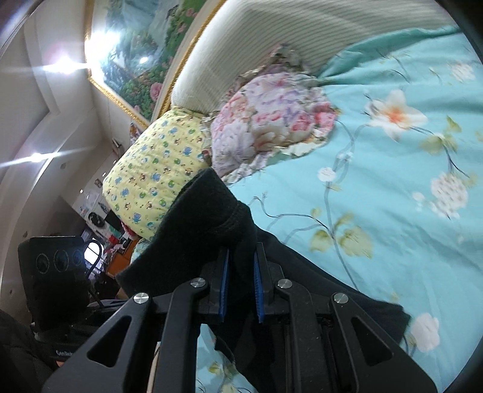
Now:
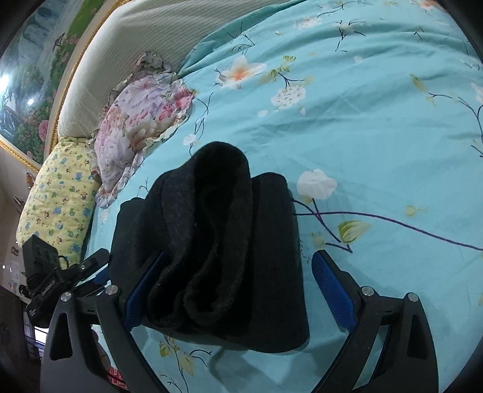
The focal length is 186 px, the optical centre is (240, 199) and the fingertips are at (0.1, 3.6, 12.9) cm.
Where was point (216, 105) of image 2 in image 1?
[366, 146]
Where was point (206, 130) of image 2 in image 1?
[350, 176]
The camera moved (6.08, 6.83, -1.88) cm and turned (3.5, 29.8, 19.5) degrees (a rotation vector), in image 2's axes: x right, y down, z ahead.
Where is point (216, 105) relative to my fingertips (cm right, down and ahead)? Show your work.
In image 1: (366, 146)
Lens distortion: too large to triangulate
Depth by eye ~ 29.9 cm
Right of the camera ~ -4.1 cm
Down from the camera ~ -16.6 cm
From the fingertips = (right, down, depth) - fingertips = (-4.1, -16.6, 29.9) - (0.1, 3.6, 12.9) = (-4.2, -20.2, 17.0) cm
If I closed now, would that point be between the fingertips? no
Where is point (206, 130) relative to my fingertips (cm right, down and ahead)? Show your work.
In image 1: (350, 176)
Lens distortion: large, but it has little effect on this depth
Without the rotation = (350, 176) rotated by (-3.5, -29.8, -19.5) degrees = (234, 174)
Disparity in y = 174 - 130 = 44 px
Pixels from centre = 174 - 199 = -25 px
Depth = (focal length * move down - pixels from centre * move ahead) / disparity = (186 * 6.83 - (-25) * (-1.88)) / 44 = (1270.38 - 47) / 44 = 1223.38 / 44 = 27.8 cm
Right of the camera ~ -5.3 cm
Down from the camera ~ -10.9 cm
From the fingertips = (right, down, depth) - fingertips = (-5.3, -10.9, 27.8) - (0.1, 3.6, 12.9) = (-5.4, -14.5, 14.9) cm
If I closed now, would that point be between the fingertips? no
